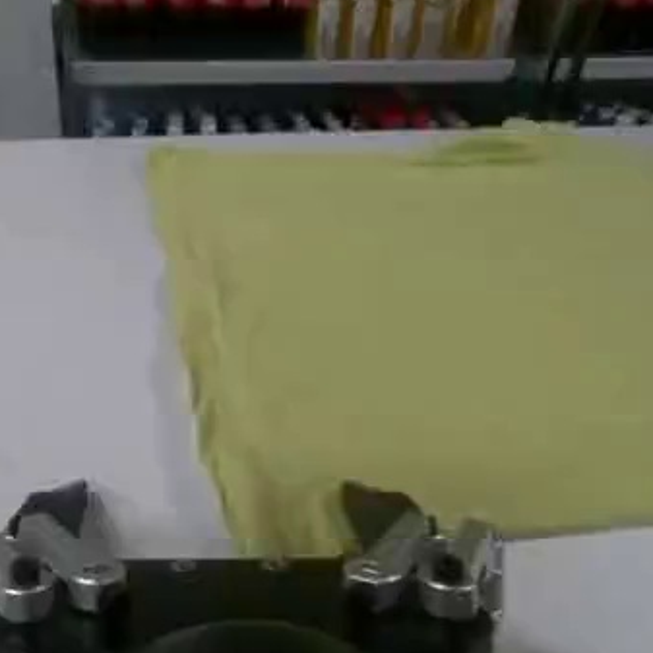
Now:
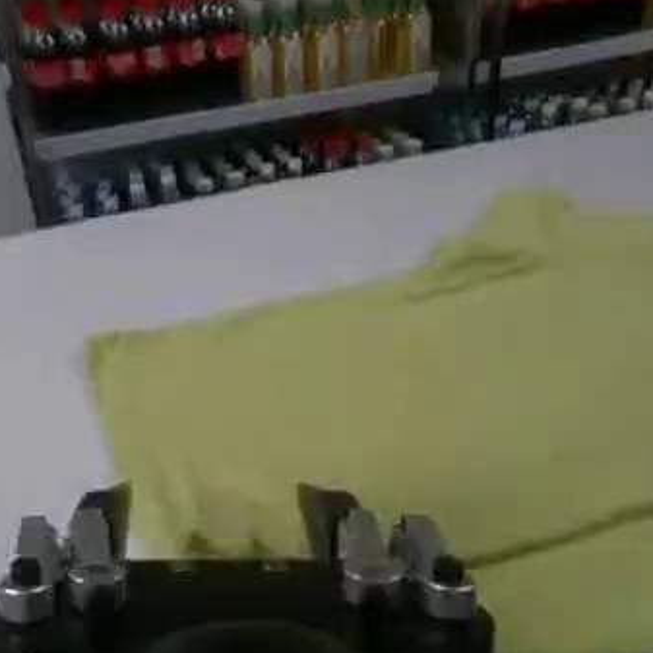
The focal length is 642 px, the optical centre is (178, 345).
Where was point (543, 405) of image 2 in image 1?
[632, 416]
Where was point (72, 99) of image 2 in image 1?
[122, 23]
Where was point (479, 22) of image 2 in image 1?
[572, 13]
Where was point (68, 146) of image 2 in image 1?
[110, 73]
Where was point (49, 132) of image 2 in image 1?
[92, 55]
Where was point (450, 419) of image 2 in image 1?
[516, 413]
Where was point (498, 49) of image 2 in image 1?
[585, 46]
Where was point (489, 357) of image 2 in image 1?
[566, 350]
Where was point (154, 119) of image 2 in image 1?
[205, 59]
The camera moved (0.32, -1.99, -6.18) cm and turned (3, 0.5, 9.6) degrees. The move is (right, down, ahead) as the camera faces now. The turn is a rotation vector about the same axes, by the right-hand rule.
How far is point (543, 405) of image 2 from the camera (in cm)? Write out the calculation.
Match in image 1: (632, 416)
Lens distortion: small
With the camera's turn undone = (632, 416) rotated by (-3, -0.5, -9.6) degrees = (634, 373)
Parallax in x = 634 - 543 = 91 px
Pixels from centre = 634 - 178 = 456 px
Depth = (focal length × move right - pixels from centre × move ahead) / parallax = (642 × 0.32 - 456 × (-6.18)) / 91 = (205.44 - (-2818.08)) / 91 = 3023.52 / 91 = 33.2 cm
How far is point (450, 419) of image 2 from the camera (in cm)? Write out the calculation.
Match in image 1: (516, 413)
Lens distortion: small
With the camera's turn undone = (516, 413) rotated by (-3, -0.5, -9.6) degrees = (520, 390)
Parallax in x = 520 - 450 = 70 px
Pixels from centre = 520 - 178 = 342 px
Depth = (focal length × move right - pixels from centre × move ahead) / parallax = (642 × 0.32 - 342 × (-6.18)) / 70 = (205.44 - (-2113.56)) / 70 = 2319 / 70 = 33.1 cm
